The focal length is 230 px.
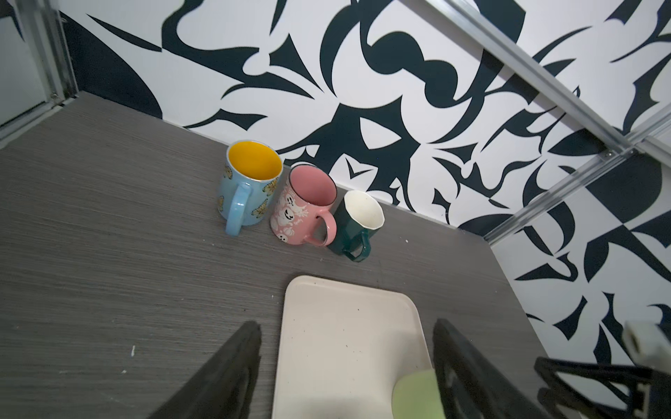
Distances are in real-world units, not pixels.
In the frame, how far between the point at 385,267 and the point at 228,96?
47.5 centimetres

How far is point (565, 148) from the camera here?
63.2 centimetres

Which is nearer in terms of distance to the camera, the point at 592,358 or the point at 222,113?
the point at 222,113

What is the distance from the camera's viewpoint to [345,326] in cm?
38.9

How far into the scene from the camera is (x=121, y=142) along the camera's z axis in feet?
1.31

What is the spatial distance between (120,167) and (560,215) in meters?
1.07

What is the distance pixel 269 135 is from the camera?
54.8 cm

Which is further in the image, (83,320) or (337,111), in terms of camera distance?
(337,111)

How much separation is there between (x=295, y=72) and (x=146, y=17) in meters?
0.25

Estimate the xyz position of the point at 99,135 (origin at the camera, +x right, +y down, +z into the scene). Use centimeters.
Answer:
(-40.7, -10.1, 38.9)

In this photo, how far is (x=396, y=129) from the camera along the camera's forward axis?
0.56 meters

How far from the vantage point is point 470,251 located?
73.3cm

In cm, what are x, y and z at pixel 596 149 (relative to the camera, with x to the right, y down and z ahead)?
(68.8, -12.9, 63.9)

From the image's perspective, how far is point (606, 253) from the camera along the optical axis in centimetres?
60.4

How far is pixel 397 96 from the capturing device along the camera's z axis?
20.14 inches

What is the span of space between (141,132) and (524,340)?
956mm

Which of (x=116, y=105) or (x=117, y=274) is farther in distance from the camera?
(x=116, y=105)
